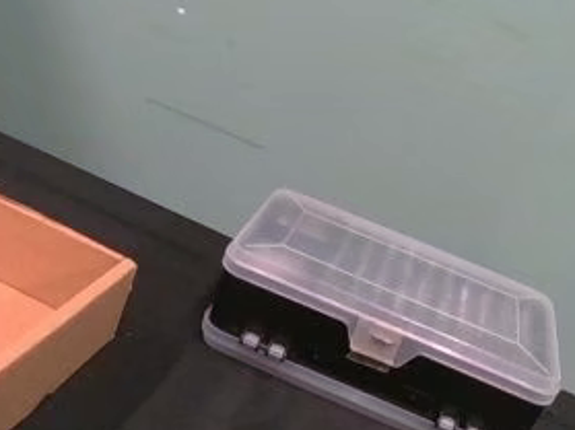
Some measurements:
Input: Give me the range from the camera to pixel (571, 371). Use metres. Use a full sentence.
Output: From where the picture was taken, pixel (571, 371) is about 0.707 m away.
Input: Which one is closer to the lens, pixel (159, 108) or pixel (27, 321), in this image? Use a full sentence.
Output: Measured from the camera, the closer of pixel (159, 108) and pixel (27, 321) is pixel (27, 321).
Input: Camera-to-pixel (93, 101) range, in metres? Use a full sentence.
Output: Pixel (93, 101) sits 0.774 m from the camera.
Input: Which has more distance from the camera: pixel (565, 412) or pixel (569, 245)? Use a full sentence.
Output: Of pixel (569, 245) and pixel (565, 412), the one sitting further away is pixel (569, 245).
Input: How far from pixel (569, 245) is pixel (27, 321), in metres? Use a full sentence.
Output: Taking depth into account, pixel (27, 321) and pixel (569, 245) are 0.476 m apart.
